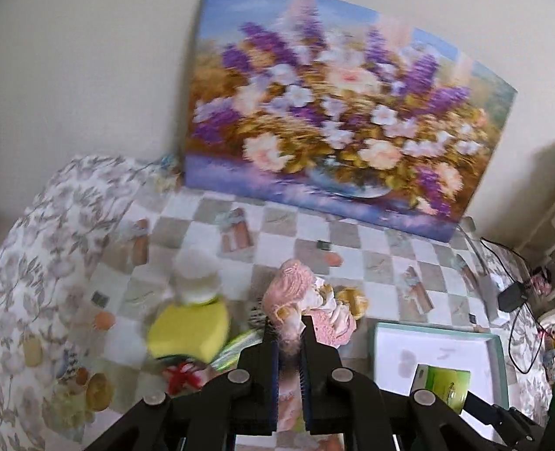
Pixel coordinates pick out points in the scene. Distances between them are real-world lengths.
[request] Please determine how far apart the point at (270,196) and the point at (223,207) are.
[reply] Straight-line distance, the point at (270,196) to the point at (223,207): 93 millimetres.
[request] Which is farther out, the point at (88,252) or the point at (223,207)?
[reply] In this photo, of the point at (88,252) and the point at (223,207), the more distant one is the point at (223,207).
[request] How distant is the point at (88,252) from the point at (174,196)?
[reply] A string stretched from the point at (174,196) to the point at (88,252) would measure 199 millimetres.
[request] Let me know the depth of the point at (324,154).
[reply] From the lens, the point at (324,154) is about 467 millimetres away.
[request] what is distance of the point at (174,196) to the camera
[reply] In this image, the depth of the point at (174,196) is roughly 501 millimetres.
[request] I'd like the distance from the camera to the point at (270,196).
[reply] The point at (270,196) sits 523 millimetres from the camera.
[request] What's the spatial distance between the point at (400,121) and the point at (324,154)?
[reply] A string stretched from the point at (400,121) to the point at (324,154) would measure 152 millimetres.
